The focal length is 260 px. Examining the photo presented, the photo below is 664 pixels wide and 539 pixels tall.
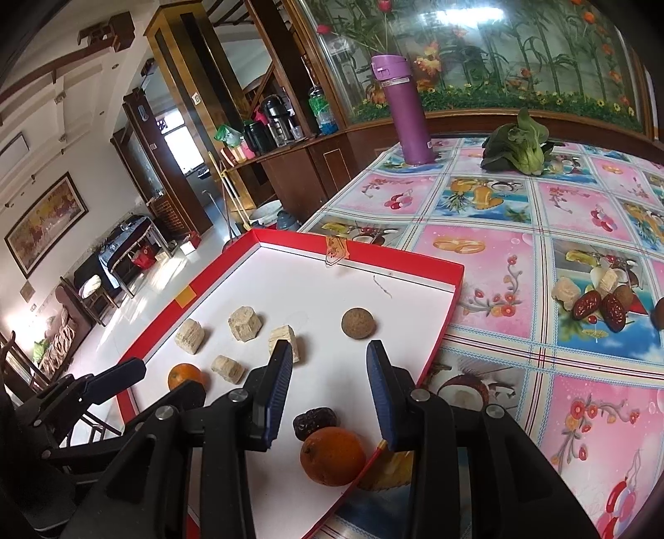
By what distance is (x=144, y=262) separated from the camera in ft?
10.24

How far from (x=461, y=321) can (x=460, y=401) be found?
62 millimetres

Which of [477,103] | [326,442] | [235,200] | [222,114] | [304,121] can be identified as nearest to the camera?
[326,442]

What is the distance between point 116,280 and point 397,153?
3.60 metres

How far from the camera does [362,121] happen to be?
1202 mm

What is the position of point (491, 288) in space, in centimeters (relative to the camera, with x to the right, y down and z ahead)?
(13.0, 0.7, 17.5)

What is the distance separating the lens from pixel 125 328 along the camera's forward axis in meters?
2.09

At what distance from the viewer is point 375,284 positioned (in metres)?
0.22

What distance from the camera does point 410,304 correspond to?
0.620 feet

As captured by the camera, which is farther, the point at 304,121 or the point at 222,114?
the point at 222,114

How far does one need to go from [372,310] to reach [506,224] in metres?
0.18

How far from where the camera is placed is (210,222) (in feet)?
10.99

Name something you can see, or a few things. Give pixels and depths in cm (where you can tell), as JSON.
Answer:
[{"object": "red-rimmed white tray", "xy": [414, 253]}, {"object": "brown round fruit", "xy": [357, 323], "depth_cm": 17.0}, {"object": "purple flask", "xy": [400, 110], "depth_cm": 36.5}, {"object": "flowered tablecloth", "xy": [518, 214], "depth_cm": 22.2}, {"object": "dark date", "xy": [313, 421], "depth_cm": 12.7}, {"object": "green vegetable", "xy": [518, 144], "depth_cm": 24.9}]

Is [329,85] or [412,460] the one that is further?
[329,85]

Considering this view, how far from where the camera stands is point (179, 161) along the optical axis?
3.67 meters

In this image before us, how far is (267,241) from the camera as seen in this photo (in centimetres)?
31.4

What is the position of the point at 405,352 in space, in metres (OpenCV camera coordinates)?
(0.051, 0.048, 0.160)

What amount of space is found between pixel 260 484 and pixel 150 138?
379.7cm
